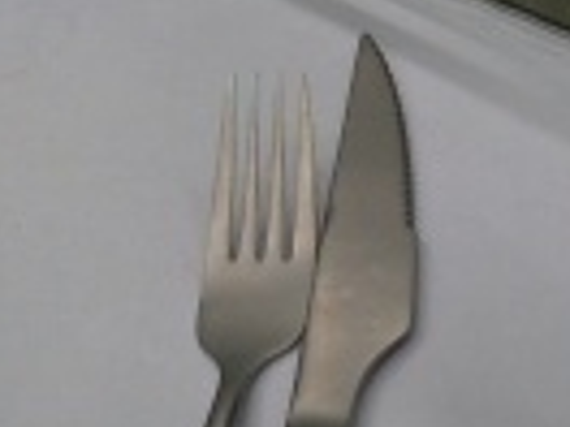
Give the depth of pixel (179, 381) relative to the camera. about 180 mm
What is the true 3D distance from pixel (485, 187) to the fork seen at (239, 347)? about 64 mm
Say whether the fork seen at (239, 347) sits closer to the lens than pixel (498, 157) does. yes
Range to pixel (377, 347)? about 176 mm
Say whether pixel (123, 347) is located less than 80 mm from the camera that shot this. no
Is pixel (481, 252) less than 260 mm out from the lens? yes
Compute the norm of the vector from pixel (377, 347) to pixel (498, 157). about 58 mm
